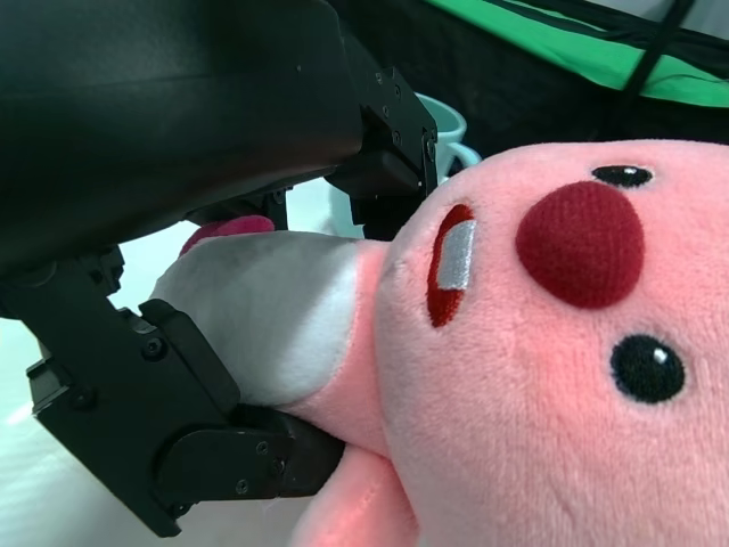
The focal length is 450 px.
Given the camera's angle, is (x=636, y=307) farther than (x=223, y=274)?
No

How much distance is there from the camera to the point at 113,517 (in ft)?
0.537

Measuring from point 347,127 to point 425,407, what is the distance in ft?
0.171

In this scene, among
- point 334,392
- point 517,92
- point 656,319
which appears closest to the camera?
point 656,319

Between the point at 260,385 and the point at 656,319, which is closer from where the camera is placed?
the point at 656,319

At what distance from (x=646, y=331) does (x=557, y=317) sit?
0.037 feet

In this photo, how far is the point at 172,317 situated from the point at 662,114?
68.5cm

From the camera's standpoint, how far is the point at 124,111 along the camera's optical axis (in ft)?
0.193

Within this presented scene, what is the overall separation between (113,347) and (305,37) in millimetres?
61

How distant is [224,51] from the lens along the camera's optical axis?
0.067 m

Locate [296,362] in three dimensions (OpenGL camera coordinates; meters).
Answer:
(-0.014, -0.017, -0.086)

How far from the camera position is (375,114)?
0.106 metres

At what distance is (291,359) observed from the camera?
8.7cm

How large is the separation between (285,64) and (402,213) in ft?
0.213

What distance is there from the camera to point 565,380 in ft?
0.204

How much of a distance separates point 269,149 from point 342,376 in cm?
4.2

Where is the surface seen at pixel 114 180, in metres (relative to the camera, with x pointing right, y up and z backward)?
(-0.035, 0.013, -0.060)

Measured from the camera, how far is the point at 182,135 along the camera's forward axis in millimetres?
64

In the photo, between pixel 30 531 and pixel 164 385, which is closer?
pixel 164 385

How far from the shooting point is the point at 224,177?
70mm

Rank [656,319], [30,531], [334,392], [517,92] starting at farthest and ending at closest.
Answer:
[517,92], [30,531], [334,392], [656,319]

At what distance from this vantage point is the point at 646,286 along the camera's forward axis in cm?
6.2

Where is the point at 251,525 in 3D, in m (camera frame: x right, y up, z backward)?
(-0.046, -0.097, -0.173)
